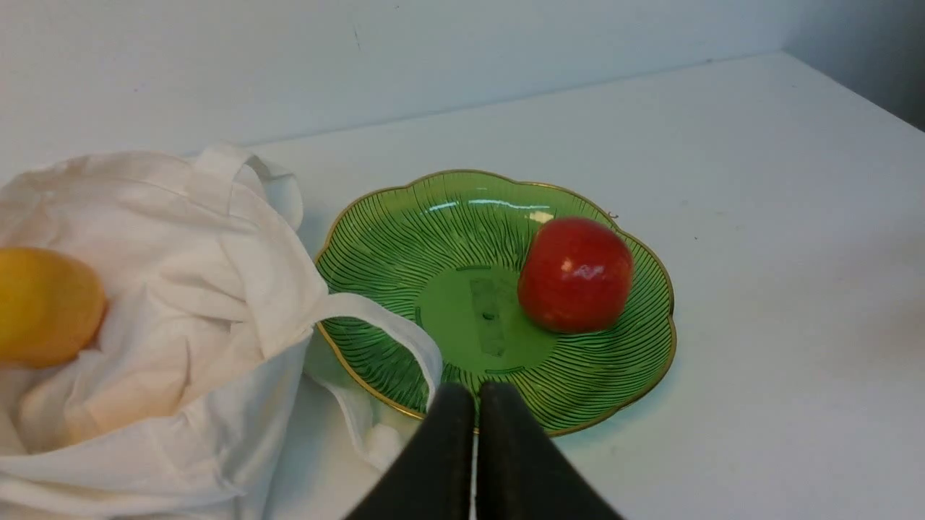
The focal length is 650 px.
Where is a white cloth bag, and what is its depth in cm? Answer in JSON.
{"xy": [181, 289], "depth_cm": 43.6}
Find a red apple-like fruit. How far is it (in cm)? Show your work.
Location: (575, 274)
Endpoints: (558, 331), (597, 221)
Span in pixels = sqrt((597 - 558)**2 + (331 - 221)**2) = 117 px
Actual span ~ 7.8 cm
Depth = focal length * actual span / span in pixels = 650 * 7.8 / 117 = 43.3 cm
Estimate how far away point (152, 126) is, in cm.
56.4
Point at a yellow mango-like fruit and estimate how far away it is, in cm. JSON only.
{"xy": [45, 306], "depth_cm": 34.0}
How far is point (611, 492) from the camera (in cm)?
37.7
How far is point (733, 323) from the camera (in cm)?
49.6
